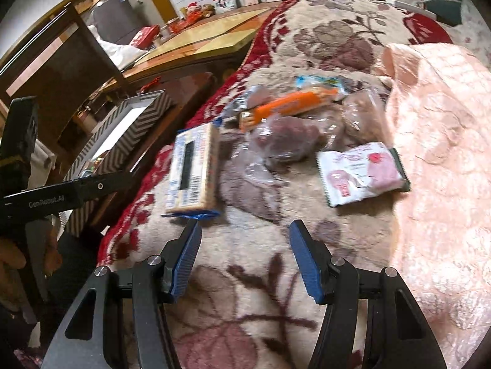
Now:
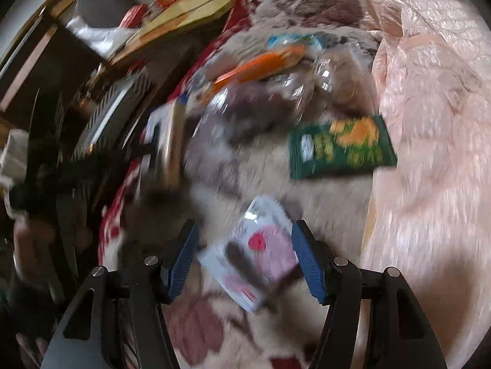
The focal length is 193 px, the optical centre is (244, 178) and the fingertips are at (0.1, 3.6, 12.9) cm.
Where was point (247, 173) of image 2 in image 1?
[287, 198]
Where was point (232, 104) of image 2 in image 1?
[274, 134]
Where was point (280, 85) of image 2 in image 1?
[315, 120]
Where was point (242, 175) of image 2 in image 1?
[281, 201]
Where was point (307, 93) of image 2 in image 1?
[338, 130]
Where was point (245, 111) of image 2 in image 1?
[285, 142]
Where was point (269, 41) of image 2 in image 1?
[296, 79]
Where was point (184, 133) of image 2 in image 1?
[219, 156]
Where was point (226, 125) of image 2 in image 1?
[267, 153]
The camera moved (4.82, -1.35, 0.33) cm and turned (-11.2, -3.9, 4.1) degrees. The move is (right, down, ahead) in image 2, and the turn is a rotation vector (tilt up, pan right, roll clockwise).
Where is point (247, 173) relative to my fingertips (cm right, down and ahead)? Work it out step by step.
Same point in image 1: (287, 198)
Lens distortion: small
With the camera's turn undone = (287, 198) rotated by (11.2, 3.9, -4.1) degrees = (301, 157)
Disparity in x = 301 − 247 = 54 px
Pixels from centre = 301 − 244 = 57 px
Depth = (focal length × move right − pixels from centre × move ahead) ÷ disparity = (193 × 4.82 − 57 × 0.33) ÷ 54 = (930.26 − 18.81) ÷ 54 = 911.45 ÷ 54 = 16.9 cm
Right of the camera = (x − centre x) × depth ÷ focal length = (247 − 244) × 16.9 ÷ 193 = 0.3 cm
Down from the camera = (y − centre y) × depth ÷ focal length = (173 − 178) × 16.9 ÷ 193 = -0.4 cm
From the fingertips = (right, down, depth) − fingertips = (0.3, -0.4, 16.9) − (0.1, 3.6, 12.9) = (0.2, -4.0, 4.0) cm
Would closing now pinch that exact spot? no
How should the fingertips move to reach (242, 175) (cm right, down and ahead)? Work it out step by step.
Same point in image 1: (281, 201)
Lens distortion: small
With the camera's turn undone = (281, 201) rotated by (11.2, 3.9, -4.1) degrees = (295, 160)
Disparity in x = 295 − 242 = 53 px
Pixels from centre = 295 − 244 = 51 px
Depth = (focal length × move right − pixels from centre × move ahead) ÷ disparity = (193 × 4.82 − 51 × 0.33) ÷ 53 = (930.26 − 16.83) ÷ 53 = 913.43 ÷ 53 = 17.2 cm
Right of the camera = (x − centre x) × depth ÷ focal length = (242 − 244) × 17.2 ÷ 193 = -0.2 cm
Down from the camera = (y − centre y) × depth ÷ focal length = (175 − 178) × 17.2 ÷ 193 = -0.3 cm
From the fingertips = (right, down, depth) − fingertips = (-0.2, -0.3, 17.2) − (0.1, 3.6, 12.9) = (-0.3, -3.9, 4.3) cm
Would closing now pinch that exact spot? no
